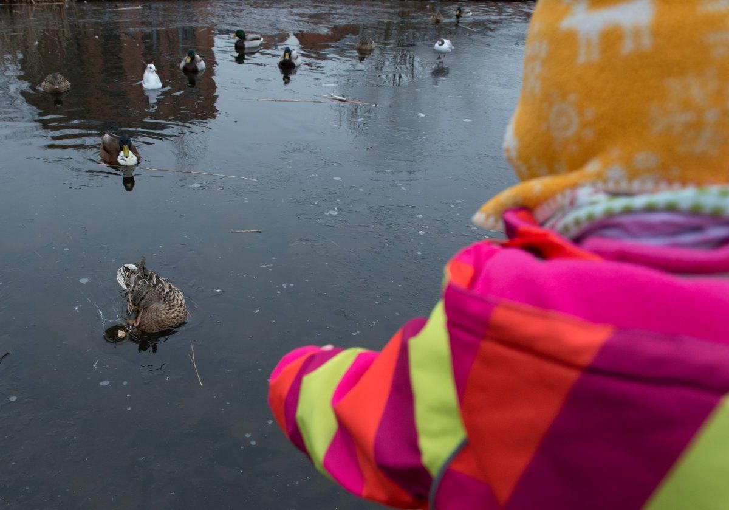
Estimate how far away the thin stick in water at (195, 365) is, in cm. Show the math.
Edges: (190, 344), (200, 386)
Physical size ≈ 29.5 cm
Size in the image = √((200 − 190)² + (386 − 344)²) = 43 px
Focal length ≈ 600 px
Depth = focal length × physical size ÷ size in the image = 600 × 29.5 ÷ 43 = 411.6 cm
